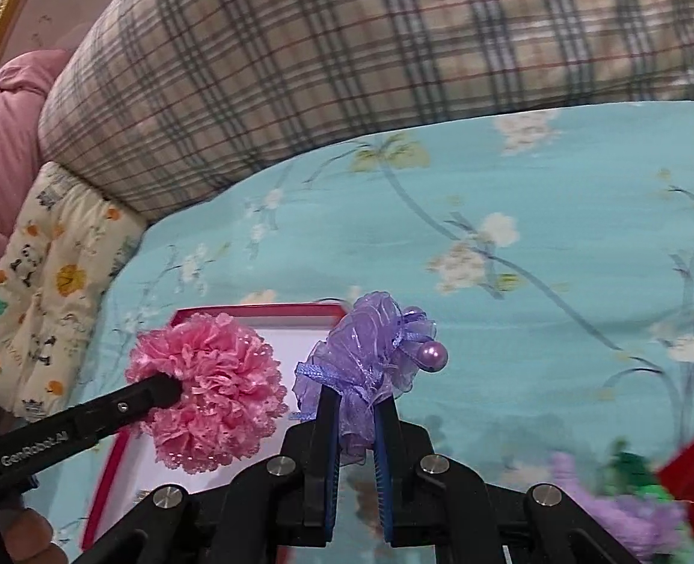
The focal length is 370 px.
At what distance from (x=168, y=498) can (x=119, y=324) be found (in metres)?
0.499

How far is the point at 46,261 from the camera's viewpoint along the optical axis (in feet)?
1.657

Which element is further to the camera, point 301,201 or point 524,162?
point 301,201

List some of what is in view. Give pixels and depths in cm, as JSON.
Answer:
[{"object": "lilac scrunchie", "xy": [628, 511], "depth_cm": 12.1}, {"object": "turquoise flowered bedspread", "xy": [555, 198], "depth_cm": 25.2}]

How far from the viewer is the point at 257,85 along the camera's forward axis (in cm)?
36.9

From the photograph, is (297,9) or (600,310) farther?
(297,9)

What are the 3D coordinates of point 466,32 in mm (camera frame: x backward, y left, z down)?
(-282, -112, -240)

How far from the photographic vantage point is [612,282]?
0.653ft

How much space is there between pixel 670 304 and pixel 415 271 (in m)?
0.194

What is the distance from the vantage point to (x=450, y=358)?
0.241 meters

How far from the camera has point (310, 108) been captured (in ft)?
1.243

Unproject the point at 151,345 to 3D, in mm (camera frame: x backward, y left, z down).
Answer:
(-187, 110, 35)

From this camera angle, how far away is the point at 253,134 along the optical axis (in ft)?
1.394

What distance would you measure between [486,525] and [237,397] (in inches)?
6.13

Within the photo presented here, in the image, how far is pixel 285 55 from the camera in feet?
1.095

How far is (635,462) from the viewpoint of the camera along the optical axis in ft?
0.441

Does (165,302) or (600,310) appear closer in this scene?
(600,310)

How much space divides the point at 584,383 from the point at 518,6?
0.335 metres
